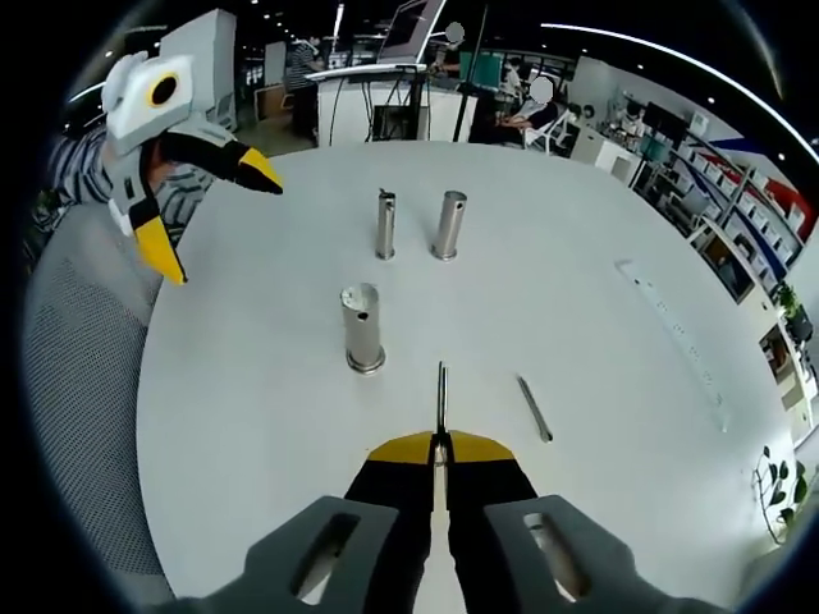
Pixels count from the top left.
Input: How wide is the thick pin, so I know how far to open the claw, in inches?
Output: 0.8
